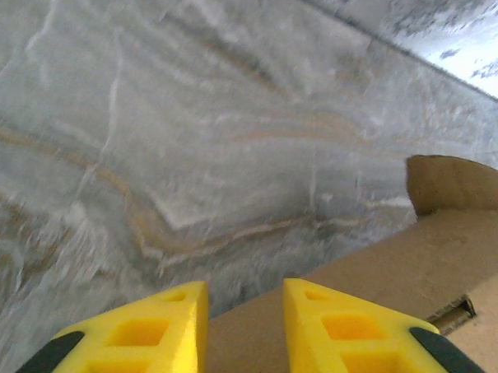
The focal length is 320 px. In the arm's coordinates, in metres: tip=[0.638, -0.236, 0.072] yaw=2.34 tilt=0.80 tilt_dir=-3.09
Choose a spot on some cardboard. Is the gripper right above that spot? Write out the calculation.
Cardboard: pixel (430, 272)
Spot straight below the gripper: (180, 274)
Gap right in the picture: about 0.072 m
Gap up in the picture: about 0.003 m
Picture right, in the arm's axes = (cos(yaw), sin(yaw)) = (cos(2.34), sin(2.34)) = (-0.696, 0.718)
Picture up, in the arm's axes = (-sin(yaw), cos(yaw)) = (-0.718, -0.696)
Move = gap right * picture right + gap up * picture up = 0.072 * (-0.696, 0.718) + 0.003 * (-0.718, -0.696) = (-0.052, 0.050) m
New position = tip + move = (0.638, -0.236) + (-0.052, 0.050) = (0.586, -0.186) m
Distance to move = sqrt((-0.052)^2 + 0.050^2) = 0.072 m
Lined up (within 0.02 m)? 0.072 >= 0.02, so no
